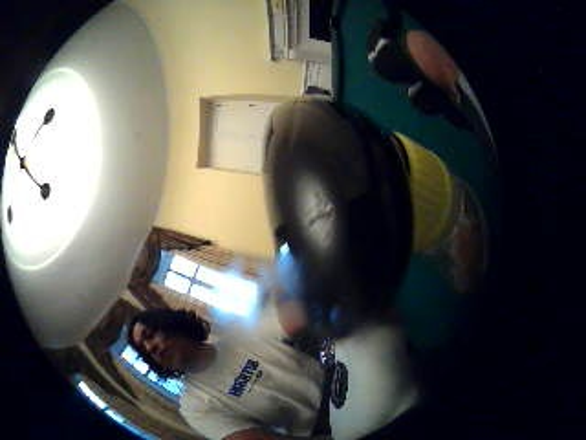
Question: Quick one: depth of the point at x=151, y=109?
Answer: 200.5 cm.

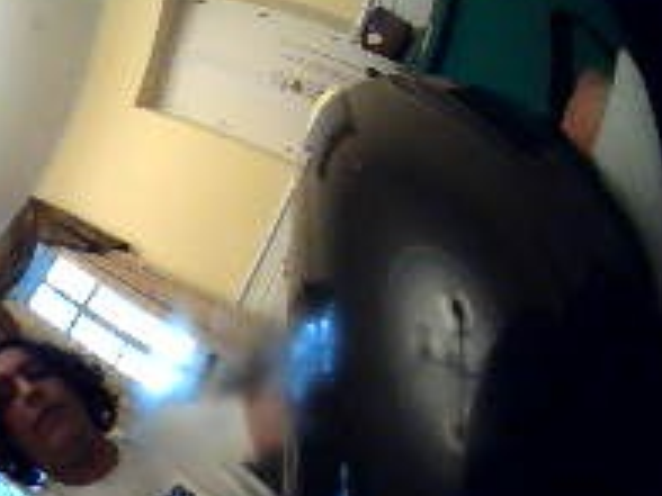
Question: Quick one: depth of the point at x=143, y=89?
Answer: 202.1 cm.

